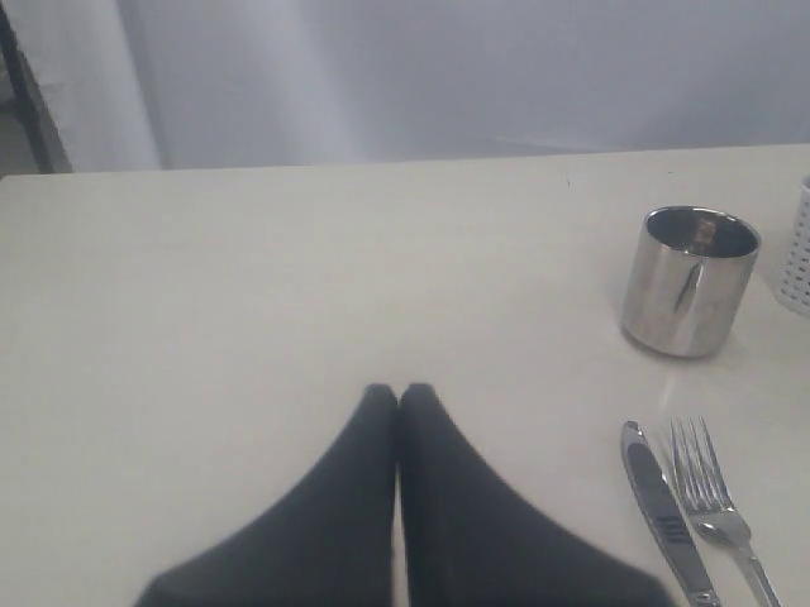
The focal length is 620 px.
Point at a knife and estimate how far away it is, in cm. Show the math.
Location: (656, 502)
Opposite edges: (649, 525), (678, 512)
Apparent size = sqrt((678 - 649)^2 + (525 - 512)^2) = 32 px
Physical size: about 1.6 cm
Distance = focal length * physical size / apparent size = 620 * 1.6 / 32 = 31.0 cm
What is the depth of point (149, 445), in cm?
35.7
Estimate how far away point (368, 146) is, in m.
0.82
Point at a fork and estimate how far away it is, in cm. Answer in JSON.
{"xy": [713, 512], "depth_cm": 30.7}
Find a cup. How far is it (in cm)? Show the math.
Location: (676, 297)
Opposite edges: (672, 355), (707, 208)
Apparent size = sqrt((707 - 672)^2 + (355 - 208)^2) = 151 px
Physical size: about 10.0 cm
Distance = focal length * physical size / apparent size = 620 * 10.0 / 151 = 41.1 cm
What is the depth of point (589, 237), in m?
0.55
